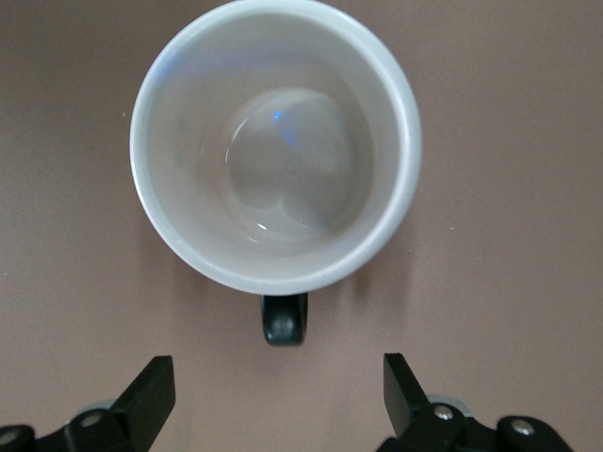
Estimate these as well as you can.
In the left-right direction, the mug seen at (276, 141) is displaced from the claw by 4 mm left.
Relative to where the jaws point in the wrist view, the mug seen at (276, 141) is 102 mm up.
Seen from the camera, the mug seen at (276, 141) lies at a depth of 203 mm.
